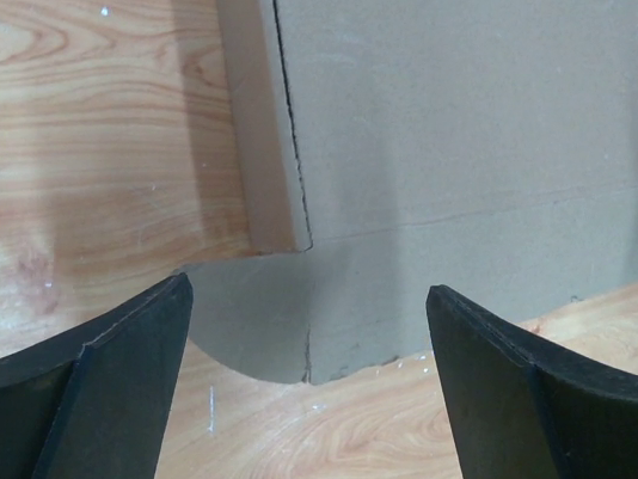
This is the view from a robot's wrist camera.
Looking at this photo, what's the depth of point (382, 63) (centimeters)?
18.4 centimeters
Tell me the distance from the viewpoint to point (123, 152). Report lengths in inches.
7.9 inches
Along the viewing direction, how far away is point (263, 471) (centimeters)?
23.0 centimeters
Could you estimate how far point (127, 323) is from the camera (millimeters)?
103 millimeters
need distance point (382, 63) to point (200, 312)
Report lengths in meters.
0.119 meters
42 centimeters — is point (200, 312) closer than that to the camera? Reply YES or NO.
YES
